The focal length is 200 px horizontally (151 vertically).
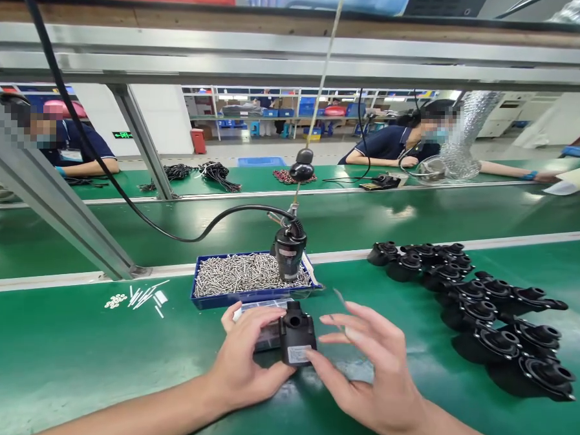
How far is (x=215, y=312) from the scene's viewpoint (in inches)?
14.55

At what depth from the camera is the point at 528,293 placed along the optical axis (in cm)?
42.5

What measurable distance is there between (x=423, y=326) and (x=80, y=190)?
1348 mm

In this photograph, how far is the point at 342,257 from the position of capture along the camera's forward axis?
0.543 m

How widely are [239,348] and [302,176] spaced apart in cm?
27.1

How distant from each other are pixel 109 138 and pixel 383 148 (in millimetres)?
4536

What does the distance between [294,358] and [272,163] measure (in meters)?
1.611

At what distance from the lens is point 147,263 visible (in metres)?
0.774

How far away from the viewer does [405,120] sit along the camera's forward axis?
1.305 meters

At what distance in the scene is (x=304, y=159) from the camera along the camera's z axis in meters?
0.176

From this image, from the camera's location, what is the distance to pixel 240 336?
0.242m

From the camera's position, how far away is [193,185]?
3.306 ft

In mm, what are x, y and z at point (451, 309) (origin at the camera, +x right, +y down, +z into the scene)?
(290, 223, 411)

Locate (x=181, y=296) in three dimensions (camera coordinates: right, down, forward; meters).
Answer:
(-0.223, 0.214, 0.386)

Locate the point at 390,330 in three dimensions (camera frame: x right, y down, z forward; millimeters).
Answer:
(96, 146, 211)

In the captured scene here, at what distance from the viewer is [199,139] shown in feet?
12.201
